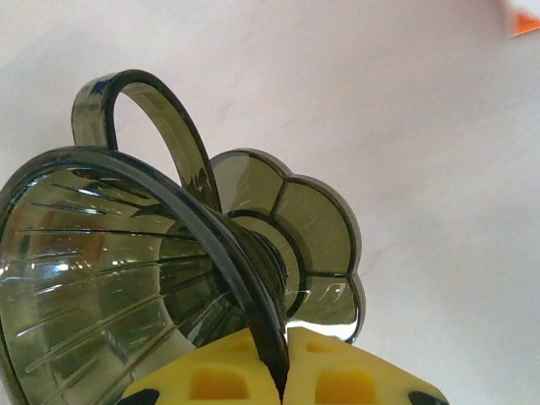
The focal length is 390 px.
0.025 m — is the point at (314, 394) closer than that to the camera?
no
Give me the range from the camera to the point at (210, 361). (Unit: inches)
It's roughly 2.9 in from the lens.
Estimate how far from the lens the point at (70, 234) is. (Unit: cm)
Roughly 12.4 cm from the viewpoint.
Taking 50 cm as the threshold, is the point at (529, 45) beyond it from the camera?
no
